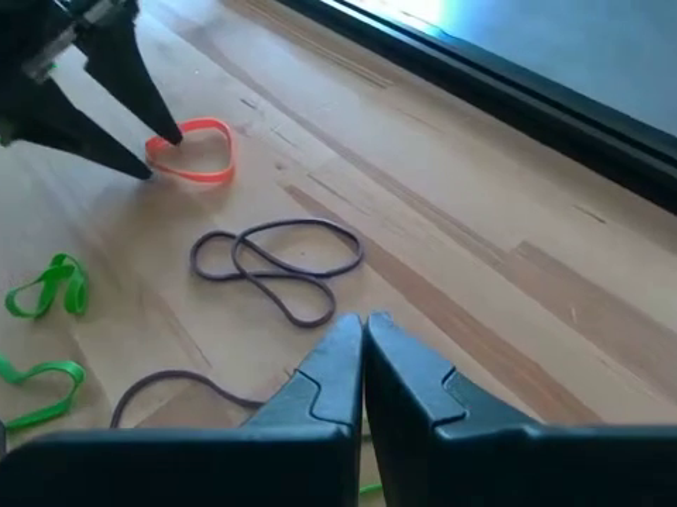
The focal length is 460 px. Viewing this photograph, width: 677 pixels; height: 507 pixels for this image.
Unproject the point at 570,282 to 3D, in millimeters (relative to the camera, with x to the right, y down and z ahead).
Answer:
(111, 14, 223)

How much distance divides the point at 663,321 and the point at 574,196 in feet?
0.262

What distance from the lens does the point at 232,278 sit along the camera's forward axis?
0.231 metres

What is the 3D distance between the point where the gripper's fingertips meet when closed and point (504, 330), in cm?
12.2

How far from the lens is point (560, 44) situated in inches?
73.91

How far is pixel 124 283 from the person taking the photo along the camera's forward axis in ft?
0.765

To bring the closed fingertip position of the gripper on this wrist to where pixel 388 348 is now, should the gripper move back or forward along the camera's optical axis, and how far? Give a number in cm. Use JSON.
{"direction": "back", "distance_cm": 2.6}

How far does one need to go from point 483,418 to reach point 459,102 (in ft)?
0.939

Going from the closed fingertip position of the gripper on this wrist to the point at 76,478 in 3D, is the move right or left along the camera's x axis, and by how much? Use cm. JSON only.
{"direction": "left", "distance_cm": 2.7}

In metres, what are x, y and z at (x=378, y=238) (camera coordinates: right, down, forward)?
(0.021, -0.008, 0.244)

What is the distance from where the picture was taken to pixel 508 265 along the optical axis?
230 millimetres

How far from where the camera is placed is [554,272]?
227mm

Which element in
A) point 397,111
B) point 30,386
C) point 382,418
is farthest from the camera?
point 397,111

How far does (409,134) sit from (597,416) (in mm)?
187

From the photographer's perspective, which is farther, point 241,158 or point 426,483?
point 241,158

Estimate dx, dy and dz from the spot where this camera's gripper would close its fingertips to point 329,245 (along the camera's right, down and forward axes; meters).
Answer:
(-0.012, -0.023, 0.133)

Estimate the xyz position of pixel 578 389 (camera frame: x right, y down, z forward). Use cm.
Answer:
(10.0, 5.6, 19.2)

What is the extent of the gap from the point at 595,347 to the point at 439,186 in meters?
0.115

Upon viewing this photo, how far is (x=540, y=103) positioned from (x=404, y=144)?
0.084 metres

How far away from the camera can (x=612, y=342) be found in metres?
0.204

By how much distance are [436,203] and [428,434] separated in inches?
8.21

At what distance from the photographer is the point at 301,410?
6.1cm

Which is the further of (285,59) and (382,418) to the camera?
(285,59)

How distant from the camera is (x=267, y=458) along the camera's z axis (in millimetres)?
34

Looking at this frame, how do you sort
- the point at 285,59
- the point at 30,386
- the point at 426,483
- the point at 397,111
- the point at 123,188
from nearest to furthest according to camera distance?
the point at 426,483, the point at 30,386, the point at 123,188, the point at 397,111, the point at 285,59

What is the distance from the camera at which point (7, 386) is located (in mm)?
202

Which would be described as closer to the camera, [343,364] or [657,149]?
[343,364]
